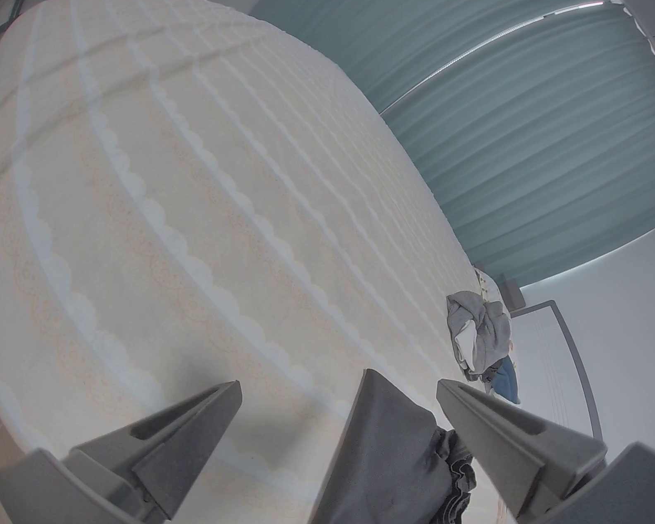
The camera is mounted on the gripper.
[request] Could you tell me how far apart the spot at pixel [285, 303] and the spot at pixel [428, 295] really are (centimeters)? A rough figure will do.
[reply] 35 cm
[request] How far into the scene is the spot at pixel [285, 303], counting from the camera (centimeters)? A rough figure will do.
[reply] 18 cm
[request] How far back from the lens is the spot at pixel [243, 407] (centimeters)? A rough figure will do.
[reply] 12 cm
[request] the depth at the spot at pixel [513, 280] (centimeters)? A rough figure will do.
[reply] 140 cm
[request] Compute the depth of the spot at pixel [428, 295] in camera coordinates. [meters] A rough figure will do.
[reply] 0.43 m
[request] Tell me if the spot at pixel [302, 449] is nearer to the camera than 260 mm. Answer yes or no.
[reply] Yes
